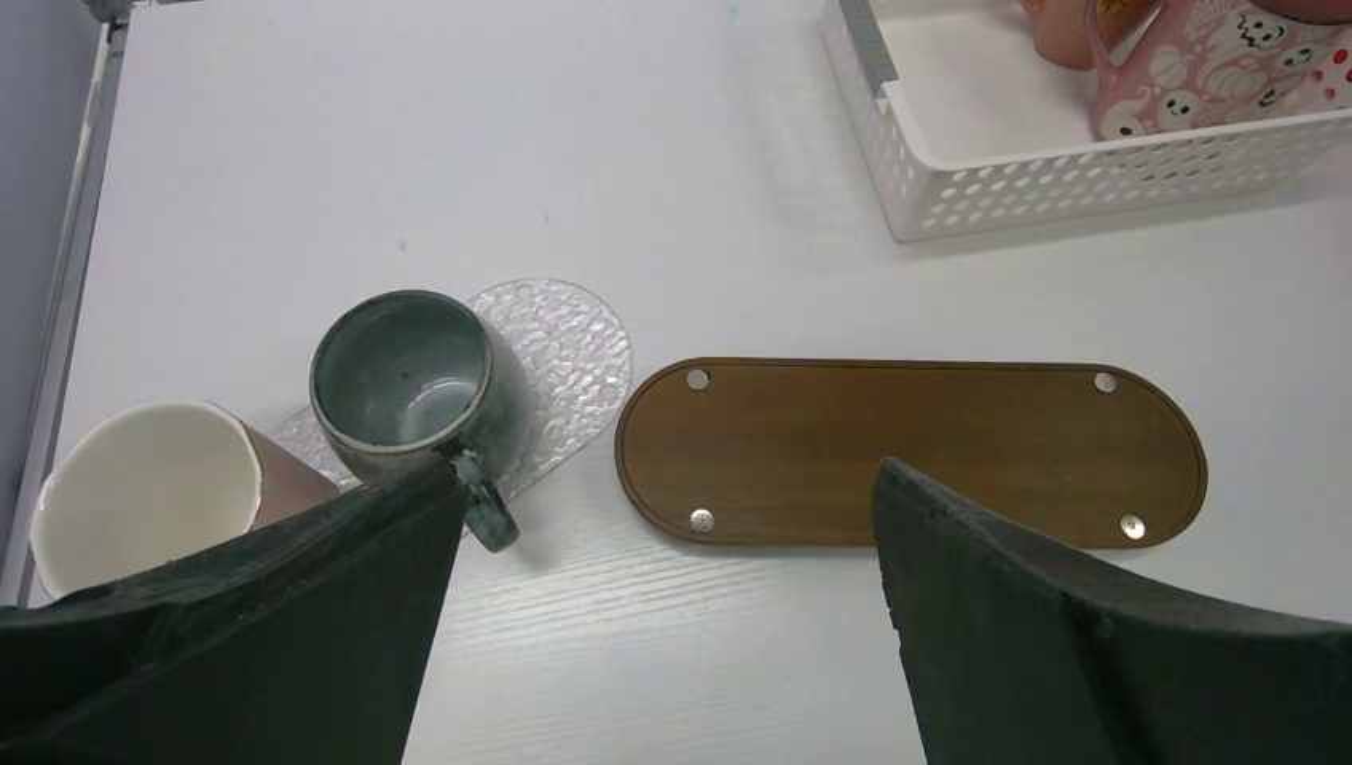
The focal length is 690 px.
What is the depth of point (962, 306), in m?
0.420
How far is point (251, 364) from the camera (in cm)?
40.1
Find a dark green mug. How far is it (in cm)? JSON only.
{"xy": [420, 391], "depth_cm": 37.6}
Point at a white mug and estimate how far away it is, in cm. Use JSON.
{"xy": [176, 478], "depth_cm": 29.3}
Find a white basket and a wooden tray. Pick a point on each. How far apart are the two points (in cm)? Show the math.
White basket: at (1016, 168), depth ~ 37.4 cm
Wooden tray: at (753, 439), depth ~ 36.0 cm
Gap across the image ~ 20.6 cm
Depth gap = 37.4 - 36.0 = 1.4 cm
Distance = sqrt(gap across the image**2 + depth gap**2) = sqrt(20.6**2 + 1.4**2) = 20.6 cm
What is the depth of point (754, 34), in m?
0.504
